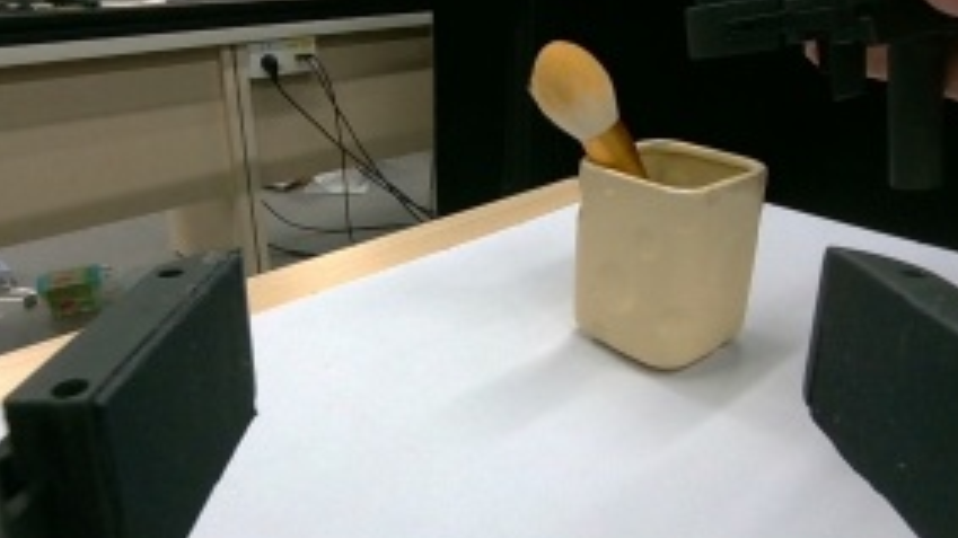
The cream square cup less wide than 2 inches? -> Nope
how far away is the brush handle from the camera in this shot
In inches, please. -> 16.0 inches
